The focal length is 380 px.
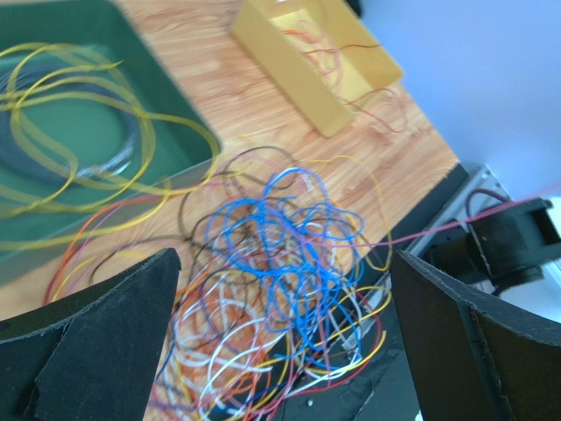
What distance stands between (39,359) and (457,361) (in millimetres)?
90

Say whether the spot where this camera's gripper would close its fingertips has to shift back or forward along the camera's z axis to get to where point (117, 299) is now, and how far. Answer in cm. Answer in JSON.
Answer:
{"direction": "back", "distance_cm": 5.3}

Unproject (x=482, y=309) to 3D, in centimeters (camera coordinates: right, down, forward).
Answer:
(4.7, 2.3, 8.6)

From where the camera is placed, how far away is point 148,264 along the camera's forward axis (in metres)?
0.12

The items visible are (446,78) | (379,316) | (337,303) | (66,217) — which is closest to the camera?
(66,217)

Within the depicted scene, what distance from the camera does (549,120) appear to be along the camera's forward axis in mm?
615

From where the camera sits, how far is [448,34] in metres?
0.66

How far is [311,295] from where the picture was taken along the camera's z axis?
0.38 meters

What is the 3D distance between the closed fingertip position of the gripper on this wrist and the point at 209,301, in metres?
0.20

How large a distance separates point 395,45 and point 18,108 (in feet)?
2.10

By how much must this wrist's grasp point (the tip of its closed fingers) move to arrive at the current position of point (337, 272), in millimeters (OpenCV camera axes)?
(61, 47, 263)

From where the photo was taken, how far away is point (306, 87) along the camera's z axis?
47.9 centimetres

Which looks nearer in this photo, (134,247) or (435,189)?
(134,247)

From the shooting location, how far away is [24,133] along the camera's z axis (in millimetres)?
313

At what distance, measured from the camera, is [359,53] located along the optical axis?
1.971ft

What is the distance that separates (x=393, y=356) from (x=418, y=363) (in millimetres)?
319

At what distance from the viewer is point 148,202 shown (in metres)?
0.32

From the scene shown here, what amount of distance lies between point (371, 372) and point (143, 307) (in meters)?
0.33

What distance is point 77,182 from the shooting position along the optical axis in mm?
316

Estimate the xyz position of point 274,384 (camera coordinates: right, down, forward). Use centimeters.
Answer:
(-0.5, 15.1, 32.6)

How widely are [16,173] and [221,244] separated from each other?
0.573 ft

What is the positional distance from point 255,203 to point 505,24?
1.712 feet

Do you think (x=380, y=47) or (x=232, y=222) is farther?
(x=380, y=47)

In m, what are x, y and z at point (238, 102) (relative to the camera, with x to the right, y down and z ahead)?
(-0.051, -0.129, 0.458)

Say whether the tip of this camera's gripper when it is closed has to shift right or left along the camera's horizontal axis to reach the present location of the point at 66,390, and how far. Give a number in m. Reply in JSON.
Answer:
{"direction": "left", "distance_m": 0.044}

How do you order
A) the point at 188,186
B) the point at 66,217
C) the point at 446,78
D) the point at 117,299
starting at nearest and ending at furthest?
the point at 117,299, the point at 66,217, the point at 188,186, the point at 446,78

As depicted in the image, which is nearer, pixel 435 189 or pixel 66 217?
pixel 66 217
